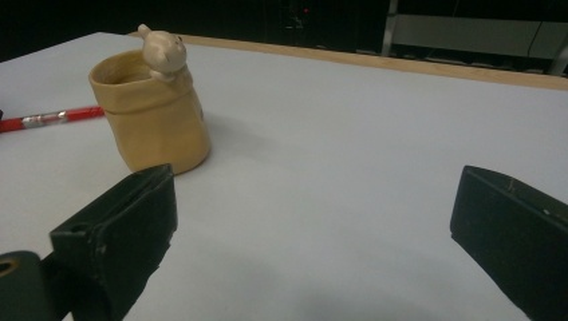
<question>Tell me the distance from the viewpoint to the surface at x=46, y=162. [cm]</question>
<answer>Looks like 25 centimetres.</answer>
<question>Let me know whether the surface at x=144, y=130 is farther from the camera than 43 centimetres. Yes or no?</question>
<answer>no</answer>
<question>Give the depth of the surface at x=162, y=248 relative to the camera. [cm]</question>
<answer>I'd estimate 8 centimetres.</answer>
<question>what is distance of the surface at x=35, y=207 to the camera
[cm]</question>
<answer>About 21 centimetres.</answer>
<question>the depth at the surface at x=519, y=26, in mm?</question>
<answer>1305 millimetres.</answer>
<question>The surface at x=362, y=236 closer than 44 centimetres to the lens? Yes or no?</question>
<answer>yes</answer>
